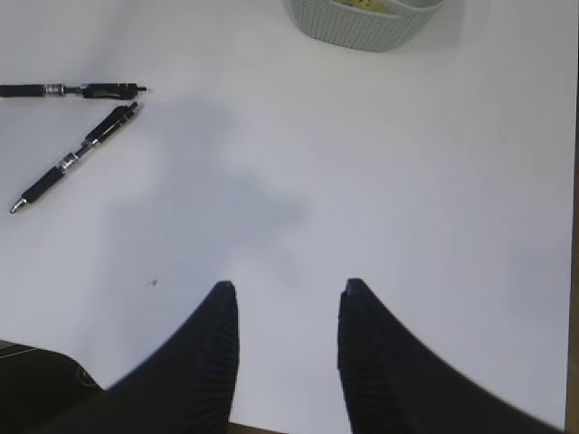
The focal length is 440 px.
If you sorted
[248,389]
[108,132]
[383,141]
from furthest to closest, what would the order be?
[383,141]
[108,132]
[248,389]

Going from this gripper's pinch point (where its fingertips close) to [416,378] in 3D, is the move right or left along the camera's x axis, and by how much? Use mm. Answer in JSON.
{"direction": "right", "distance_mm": 22}

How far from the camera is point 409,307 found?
415mm

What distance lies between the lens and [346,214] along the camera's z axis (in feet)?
1.42

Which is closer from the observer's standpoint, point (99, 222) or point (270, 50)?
point (99, 222)

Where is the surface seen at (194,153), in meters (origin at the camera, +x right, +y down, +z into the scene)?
(-0.093, -0.045, 0.431)

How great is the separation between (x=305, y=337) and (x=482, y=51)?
0.37 meters

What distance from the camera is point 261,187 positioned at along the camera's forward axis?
16.89 inches

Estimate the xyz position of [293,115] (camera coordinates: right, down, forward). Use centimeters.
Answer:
(0.3, -8.6, 45.3)

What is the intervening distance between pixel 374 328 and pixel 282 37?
0.43m

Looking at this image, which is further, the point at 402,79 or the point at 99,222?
the point at 402,79

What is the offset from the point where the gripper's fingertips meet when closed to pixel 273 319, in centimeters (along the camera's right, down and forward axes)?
(-1.4, 8.2, 27.8)

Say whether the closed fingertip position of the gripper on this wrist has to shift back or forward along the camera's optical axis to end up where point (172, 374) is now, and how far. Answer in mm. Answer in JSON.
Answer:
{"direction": "back", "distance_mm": 46}

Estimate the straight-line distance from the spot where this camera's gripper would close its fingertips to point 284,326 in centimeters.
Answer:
29.1

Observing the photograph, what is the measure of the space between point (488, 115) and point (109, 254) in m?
0.41

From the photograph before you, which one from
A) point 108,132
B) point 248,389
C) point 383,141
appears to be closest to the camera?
point 248,389

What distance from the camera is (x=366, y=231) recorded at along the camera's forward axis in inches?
16.93

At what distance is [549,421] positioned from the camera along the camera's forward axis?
15.90 inches

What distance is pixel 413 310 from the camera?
0.41 metres

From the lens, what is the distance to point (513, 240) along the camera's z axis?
446mm

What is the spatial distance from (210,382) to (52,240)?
370 mm

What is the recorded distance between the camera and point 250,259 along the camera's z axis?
0.41 m

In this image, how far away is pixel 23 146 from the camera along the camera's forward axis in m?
0.41

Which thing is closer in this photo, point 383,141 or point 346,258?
point 346,258

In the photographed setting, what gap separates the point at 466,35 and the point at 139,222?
15.88 inches

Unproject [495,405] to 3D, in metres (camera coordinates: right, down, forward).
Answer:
(0.030, 0.030, 0.065)

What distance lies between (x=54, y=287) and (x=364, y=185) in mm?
296
